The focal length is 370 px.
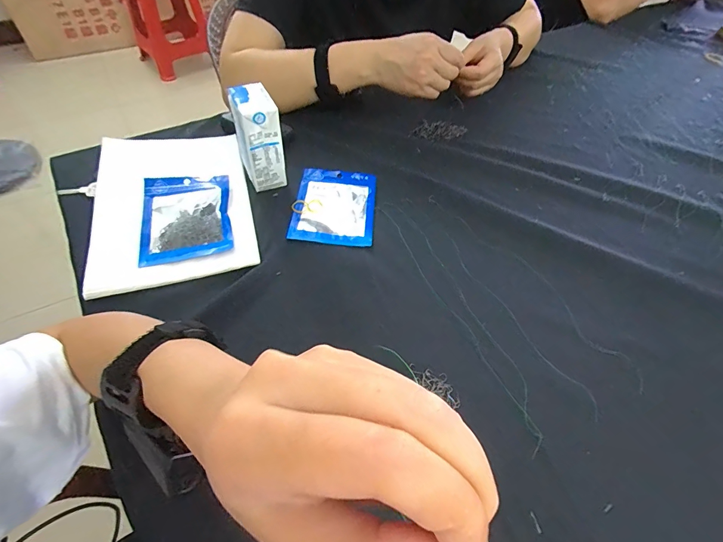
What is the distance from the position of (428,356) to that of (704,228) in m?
0.42

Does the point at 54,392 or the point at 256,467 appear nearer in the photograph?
the point at 256,467

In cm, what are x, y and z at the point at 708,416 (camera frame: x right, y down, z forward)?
(31.1, 13.0, 33.3)

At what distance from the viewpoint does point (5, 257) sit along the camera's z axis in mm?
1328

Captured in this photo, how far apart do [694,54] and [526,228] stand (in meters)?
0.76

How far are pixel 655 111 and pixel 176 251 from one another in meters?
0.80

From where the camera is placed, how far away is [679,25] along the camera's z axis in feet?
2.98

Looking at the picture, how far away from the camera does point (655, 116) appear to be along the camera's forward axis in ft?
2.10

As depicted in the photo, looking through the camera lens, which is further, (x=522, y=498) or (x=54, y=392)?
(x=522, y=498)

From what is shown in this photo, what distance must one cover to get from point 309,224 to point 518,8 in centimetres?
64.8

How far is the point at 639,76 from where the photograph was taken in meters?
0.75

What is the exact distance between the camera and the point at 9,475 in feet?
0.74

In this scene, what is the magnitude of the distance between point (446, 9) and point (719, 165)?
535mm

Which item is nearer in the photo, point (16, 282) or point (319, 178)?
point (319, 178)

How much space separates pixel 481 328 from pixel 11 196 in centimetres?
207.0

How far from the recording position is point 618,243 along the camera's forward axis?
18.08 inches

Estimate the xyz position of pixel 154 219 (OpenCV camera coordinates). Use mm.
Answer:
(-238, -58, 426)

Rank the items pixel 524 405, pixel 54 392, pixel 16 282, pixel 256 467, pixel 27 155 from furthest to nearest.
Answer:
1. pixel 27 155
2. pixel 16 282
3. pixel 524 405
4. pixel 54 392
5. pixel 256 467

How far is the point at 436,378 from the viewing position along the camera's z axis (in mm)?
336

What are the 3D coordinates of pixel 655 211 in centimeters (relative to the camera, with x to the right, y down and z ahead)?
(38.7, -7.8, 48.9)

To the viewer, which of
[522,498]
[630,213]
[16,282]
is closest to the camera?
[522,498]

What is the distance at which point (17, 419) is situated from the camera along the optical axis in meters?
0.22

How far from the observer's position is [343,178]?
49.2 cm
